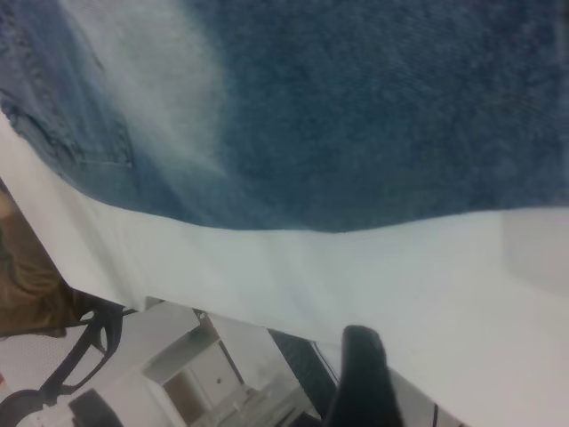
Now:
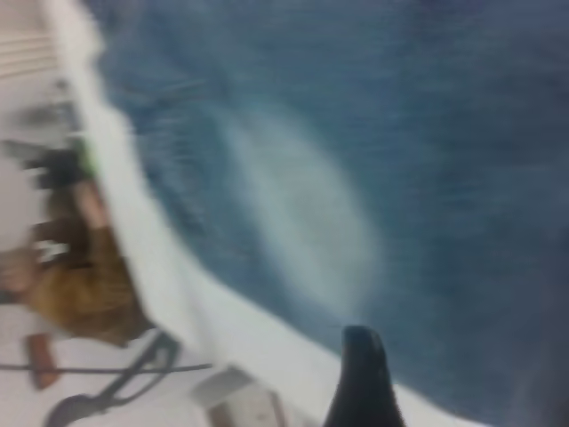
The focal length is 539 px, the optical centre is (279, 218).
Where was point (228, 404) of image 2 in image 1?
[185, 374]
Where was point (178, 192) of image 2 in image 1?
[43, 117]
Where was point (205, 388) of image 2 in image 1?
[159, 362]
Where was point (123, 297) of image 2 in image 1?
[49, 283]
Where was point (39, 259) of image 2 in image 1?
out of view
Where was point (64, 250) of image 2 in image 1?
out of view
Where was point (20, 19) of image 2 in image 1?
out of view
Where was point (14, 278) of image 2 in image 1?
out of view
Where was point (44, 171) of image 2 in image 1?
out of view
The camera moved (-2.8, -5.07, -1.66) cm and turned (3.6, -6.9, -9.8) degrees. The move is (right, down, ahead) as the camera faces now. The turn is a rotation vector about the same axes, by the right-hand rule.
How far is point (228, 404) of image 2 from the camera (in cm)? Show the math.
Same point in image 1: (185, 374)
Lens distortion: small
Without the rotation = (185, 374) rotated by (-3.6, 6.9, 9.8) degrees = (221, 395)
Disparity in y = 395 - 404 = -9 px, too small to triangulate
Depth by eye: about 252.5 cm
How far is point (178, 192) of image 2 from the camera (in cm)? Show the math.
Same point in image 1: (43, 117)
Lens distortion: small
Without the rotation = (43, 117) rotated by (-3.6, 6.9, 9.8) degrees = (135, 124)
Disparity in y = 124 - 192 = -68 px
Pixels from centre = 124 - 218 = -94 px
Depth = (focal length * move down - pixels from centre * move ahead) / disparity = (539 * (-5.07) - (-94) * (-1.66)) / (-68) = (-2732.73 - 156.04) / (-68) = -2888.77 / (-68) = 42.5 cm
